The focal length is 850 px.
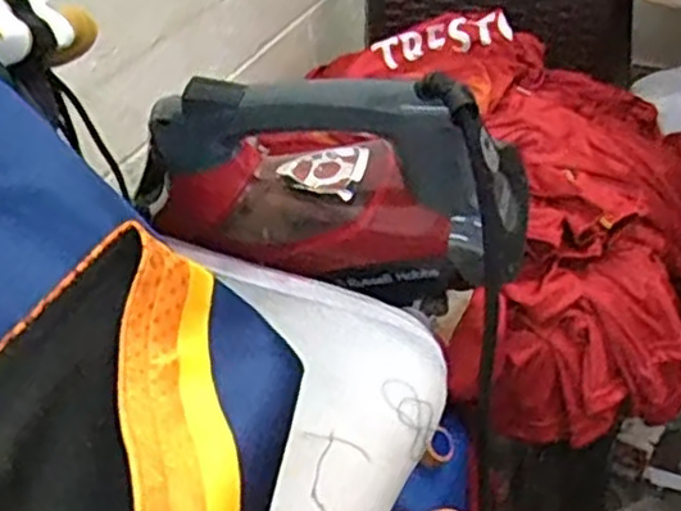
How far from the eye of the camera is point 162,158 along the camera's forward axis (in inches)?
21.33

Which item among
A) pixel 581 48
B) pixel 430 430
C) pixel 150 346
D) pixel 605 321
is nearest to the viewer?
pixel 150 346

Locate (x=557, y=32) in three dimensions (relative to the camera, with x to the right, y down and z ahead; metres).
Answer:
(0.295, -0.303, 1.147)

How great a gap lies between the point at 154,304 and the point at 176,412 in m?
0.043

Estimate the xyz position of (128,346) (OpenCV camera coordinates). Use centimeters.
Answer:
(-6.9, 3.0, 28.0)

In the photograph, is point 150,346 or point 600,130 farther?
point 600,130

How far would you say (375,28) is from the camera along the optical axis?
1.200 m

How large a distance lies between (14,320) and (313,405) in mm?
197

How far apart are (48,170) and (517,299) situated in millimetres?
601

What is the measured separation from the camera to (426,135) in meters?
0.488

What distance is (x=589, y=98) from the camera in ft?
3.444

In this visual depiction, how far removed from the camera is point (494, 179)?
0.514 metres

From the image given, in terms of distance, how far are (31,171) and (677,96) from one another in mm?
949

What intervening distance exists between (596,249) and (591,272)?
2.8cm

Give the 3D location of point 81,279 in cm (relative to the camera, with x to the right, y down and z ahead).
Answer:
(-8.9, 0.8, 29.4)

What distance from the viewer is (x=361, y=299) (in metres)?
0.505

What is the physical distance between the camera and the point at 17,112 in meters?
0.317

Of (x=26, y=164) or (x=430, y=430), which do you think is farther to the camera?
(x=430, y=430)

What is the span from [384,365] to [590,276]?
1.512 ft

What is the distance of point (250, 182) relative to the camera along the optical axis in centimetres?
56.7

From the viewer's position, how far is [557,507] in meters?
1.173

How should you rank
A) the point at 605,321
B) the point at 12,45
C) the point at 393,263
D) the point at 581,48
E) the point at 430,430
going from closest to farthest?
the point at 12,45
the point at 430,430
the point at 393,263
the point at 605,321
the point at 581,48

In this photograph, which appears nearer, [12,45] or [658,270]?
[12,45]
